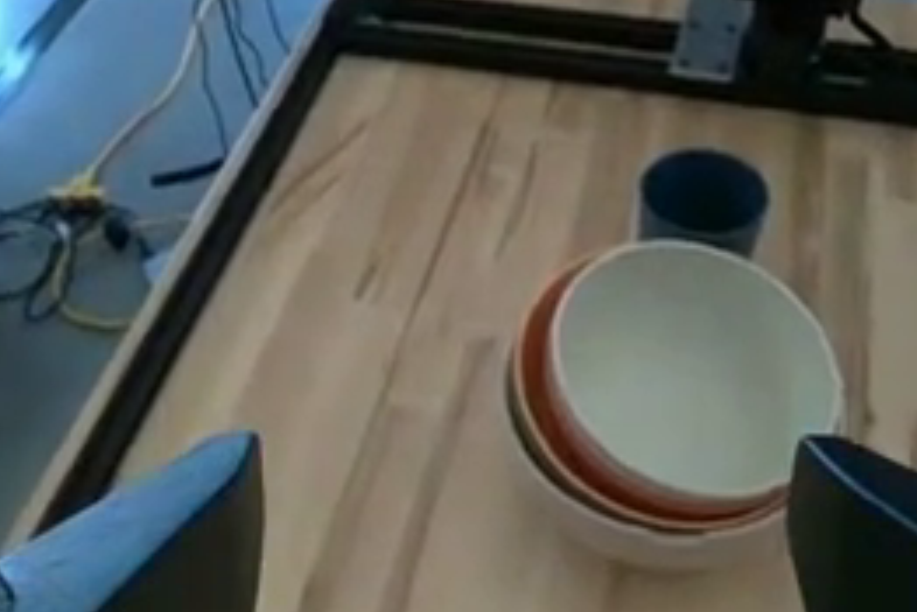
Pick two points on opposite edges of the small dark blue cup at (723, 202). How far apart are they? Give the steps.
True span ≈ 8.0 cm
Opposite edges: (640, 188), (768, 210)
Span in pixels = √((768 - 640)² + (210 - 188)²) = 130 px
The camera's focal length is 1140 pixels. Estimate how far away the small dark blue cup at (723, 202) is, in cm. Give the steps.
Depth = focal length × true span / span in pixels = 1140 × 8.0 / 130 = 70.2 cm
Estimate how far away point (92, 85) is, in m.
2.407
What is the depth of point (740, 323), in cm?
61.6
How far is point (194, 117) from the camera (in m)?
2.278
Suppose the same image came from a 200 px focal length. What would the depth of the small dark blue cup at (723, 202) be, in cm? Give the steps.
Depth = focal length × true span / span in pixels = 200 × 8.0 / 130 = 12.3 cm
